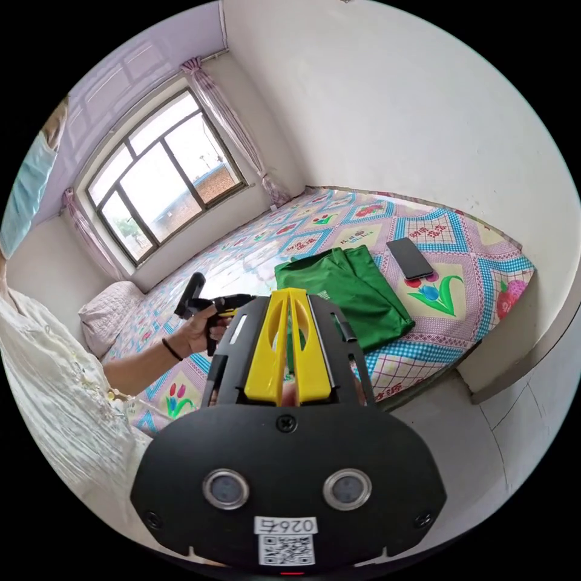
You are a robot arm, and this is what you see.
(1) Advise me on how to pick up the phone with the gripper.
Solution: Grip it gently by its opposite side edges and avoid pressing on its flat faces.
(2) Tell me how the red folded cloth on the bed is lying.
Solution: The folded cloth on the bed is green, not red, and it is lying flat.
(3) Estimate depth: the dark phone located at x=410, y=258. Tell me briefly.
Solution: 41.3 cm or so.
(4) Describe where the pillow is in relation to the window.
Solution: The pillow is on the bed, below the window.
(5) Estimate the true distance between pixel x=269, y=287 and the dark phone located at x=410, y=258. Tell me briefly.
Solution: 49.5 cm
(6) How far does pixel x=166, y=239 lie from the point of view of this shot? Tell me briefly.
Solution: I'd say 204.7 cm.
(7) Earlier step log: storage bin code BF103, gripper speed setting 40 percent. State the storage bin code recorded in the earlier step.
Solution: The storage bin code recorded was BF103.
